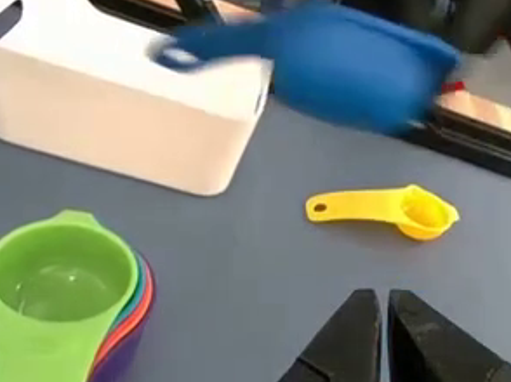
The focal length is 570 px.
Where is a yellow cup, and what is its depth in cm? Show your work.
Position in the image: (388, 210)
Edge pixels: (313, 195), (457, 219)
Size in pixels = √((457 − 313)² + (219 − 195)²) = 146 px
Physical size ≈ 12.4 cm
Distance = focal length × physical size / size in pixels = 570 × 12.4 / 146 = 48.4 cm
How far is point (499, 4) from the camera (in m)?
0.22
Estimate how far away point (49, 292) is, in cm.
28.4
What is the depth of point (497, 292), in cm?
47.4
